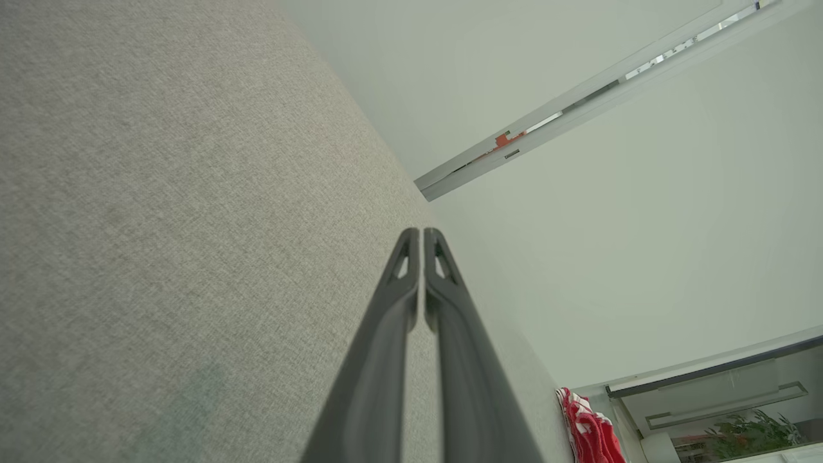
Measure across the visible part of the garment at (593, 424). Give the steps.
Real size ≈ 6.9 cm
Edges: (569, 432), (610, 420)
Size in the image = √((610 − 569)² + (432 − 420)²) = 43 px
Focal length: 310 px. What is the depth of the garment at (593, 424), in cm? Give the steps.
Depth = focal length × real size / size in the image = 310 × 6.9 / 43 = 49.7 cm
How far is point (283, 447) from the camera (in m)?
0.16
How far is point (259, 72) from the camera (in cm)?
26.4
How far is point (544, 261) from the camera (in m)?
0.87
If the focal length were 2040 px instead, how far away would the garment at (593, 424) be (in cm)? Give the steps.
Depth = focal length × real size / size in the image = 2040 × 6.9 / 43 = 327.3 cm
